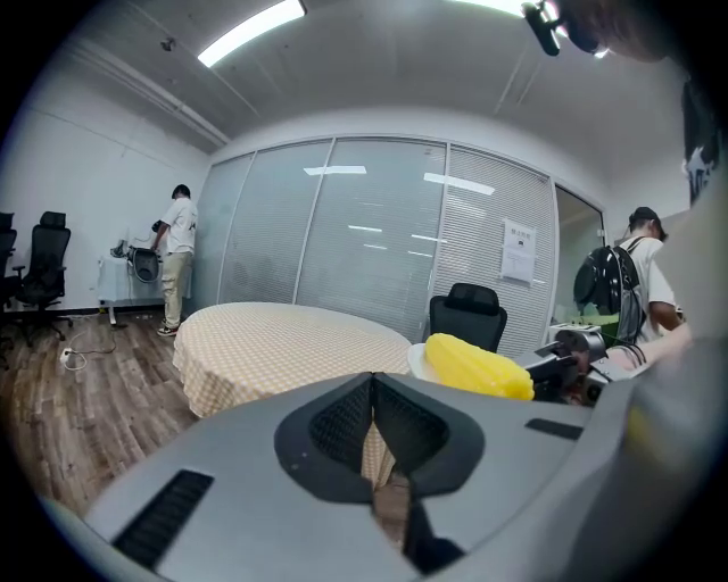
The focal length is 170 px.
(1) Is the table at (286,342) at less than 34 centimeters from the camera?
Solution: nope
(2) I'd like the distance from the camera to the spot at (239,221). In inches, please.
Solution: roughly 62 inches
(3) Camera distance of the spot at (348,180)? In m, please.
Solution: roughly 1.35 meters
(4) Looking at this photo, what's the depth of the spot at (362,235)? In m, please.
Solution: roughly 1.33 meters
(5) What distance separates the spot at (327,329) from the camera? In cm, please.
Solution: roughly 79 centimeters
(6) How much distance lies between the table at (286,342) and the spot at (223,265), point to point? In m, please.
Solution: roughly 1.78 meters
